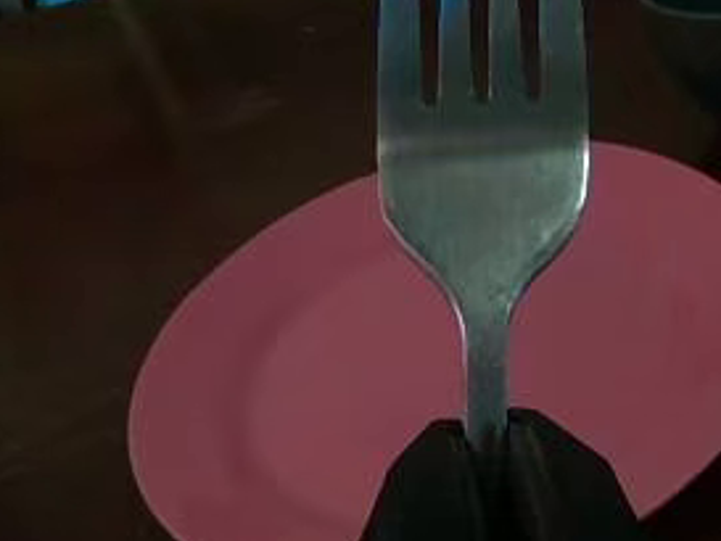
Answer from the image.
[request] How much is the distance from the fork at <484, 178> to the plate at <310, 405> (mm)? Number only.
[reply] 210
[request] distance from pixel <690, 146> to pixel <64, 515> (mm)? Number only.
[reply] 244
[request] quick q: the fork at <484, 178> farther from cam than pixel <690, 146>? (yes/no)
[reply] No.
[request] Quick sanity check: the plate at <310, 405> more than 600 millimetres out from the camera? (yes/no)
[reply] No.
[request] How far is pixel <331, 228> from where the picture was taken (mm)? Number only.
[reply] 381
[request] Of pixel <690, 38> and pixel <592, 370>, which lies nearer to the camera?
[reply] pixel <592, 370>
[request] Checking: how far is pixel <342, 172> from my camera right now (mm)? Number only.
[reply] 445
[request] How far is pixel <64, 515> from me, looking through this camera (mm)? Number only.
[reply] 332
